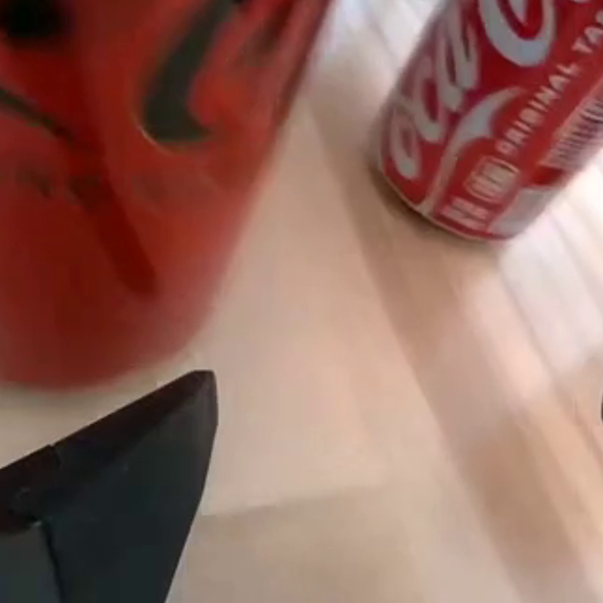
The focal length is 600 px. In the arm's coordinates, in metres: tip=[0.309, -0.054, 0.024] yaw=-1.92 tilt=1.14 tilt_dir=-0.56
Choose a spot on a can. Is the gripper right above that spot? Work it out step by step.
Can: at (30, 116)
Where the gripper would land: (338, 474)
Error right in the image ≈ -0.067 m
Error up in the image ≈ 0.004 m
Image right, in the arm's axes = (cos(yaw), sin(yaw)) = (cos(-1.92), sin(-1.92)) = (-0.342, -0.940)
Image up, in the arm's axes = (-sin(yaw), cos(yaw)) = (0.940, -0.342)
Move = error right × image right + error up × image up = -0.067 × (-0.342, -0.940) + 0.004 × (0.940, -0.342) = (0.027, 0.062) m
Goal = tip + move = (0.309, -0.054) + (0.027, 0.062) = (0.336, 0.008) m
Length of the move = √(0.027² + 0.062²) = 0.068 m
Lined up (within 0.02 m)? 0.068 ≥ 0.02, so no
